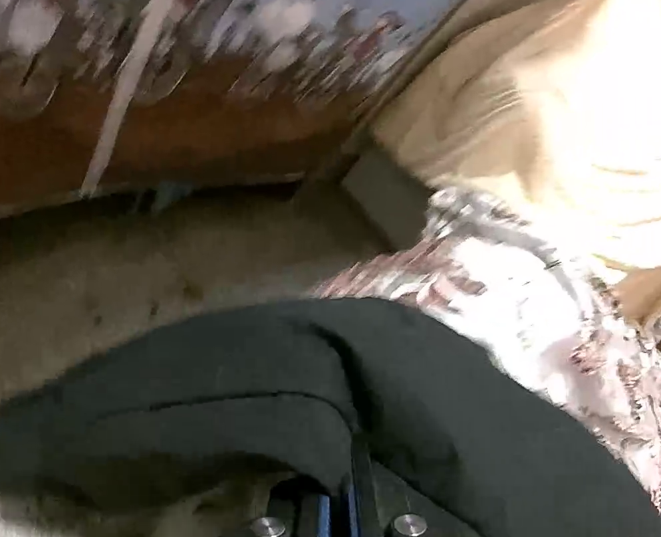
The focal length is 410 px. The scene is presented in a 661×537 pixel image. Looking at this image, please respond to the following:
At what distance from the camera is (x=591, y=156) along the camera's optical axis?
96.3cm

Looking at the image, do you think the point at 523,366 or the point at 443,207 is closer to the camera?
the point at 523,366

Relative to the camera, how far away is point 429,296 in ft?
1.014

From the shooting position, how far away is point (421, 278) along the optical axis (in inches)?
13.00

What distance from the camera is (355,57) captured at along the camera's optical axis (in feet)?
2.399

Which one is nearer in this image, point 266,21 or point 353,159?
point 266,21

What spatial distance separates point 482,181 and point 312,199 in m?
0.479

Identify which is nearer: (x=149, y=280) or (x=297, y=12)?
(x=297, y=12)

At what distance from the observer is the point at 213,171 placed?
2.575 ft

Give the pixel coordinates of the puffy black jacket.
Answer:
(235, 404)

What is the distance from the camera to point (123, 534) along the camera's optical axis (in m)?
0.095

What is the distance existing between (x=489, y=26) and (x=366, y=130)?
512 millimetres

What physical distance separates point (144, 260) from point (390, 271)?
20.95 inches

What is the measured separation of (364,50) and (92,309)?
0.677 m

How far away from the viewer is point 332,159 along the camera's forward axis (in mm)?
1080

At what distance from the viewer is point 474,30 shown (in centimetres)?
101.7

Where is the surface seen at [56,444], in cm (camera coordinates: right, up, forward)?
(-8.5, -5.0, 9.7)

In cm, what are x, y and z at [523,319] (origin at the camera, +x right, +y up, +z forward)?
(18.3, -4.3, 35.7)
